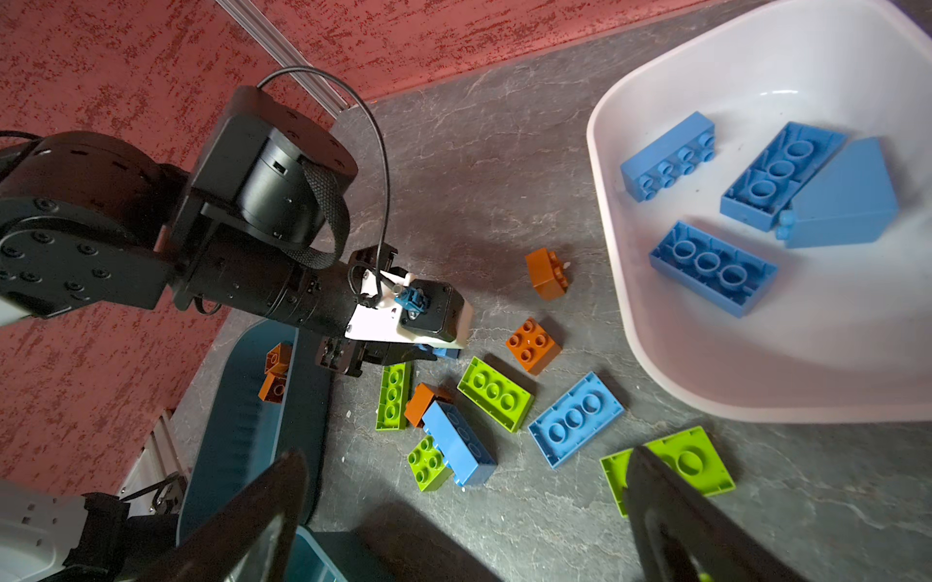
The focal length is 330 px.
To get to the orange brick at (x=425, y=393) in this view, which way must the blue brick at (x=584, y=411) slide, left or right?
Left
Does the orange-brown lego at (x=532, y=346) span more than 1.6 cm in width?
Yes
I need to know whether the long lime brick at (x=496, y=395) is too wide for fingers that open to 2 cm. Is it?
Yes
